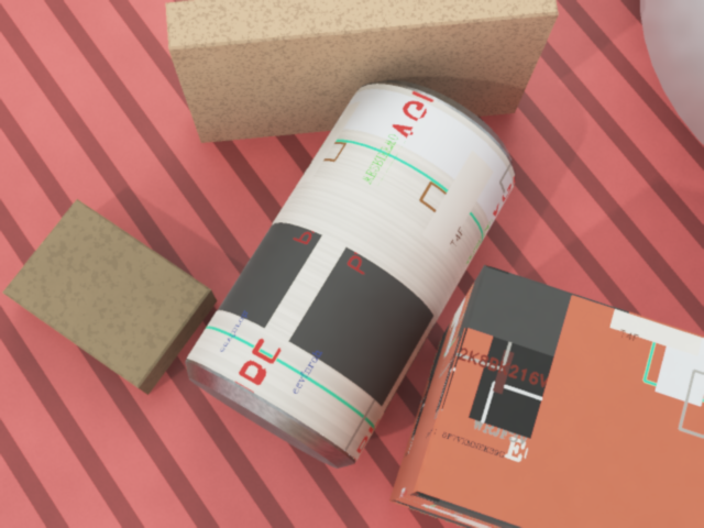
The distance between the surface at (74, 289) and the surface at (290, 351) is 97 mm.
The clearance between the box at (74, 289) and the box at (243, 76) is 48 mm.
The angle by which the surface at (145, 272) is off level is 0 degrees.
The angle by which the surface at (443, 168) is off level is 18 degrees.
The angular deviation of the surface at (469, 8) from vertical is 90 degrees.
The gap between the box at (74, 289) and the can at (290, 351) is 12 mm.
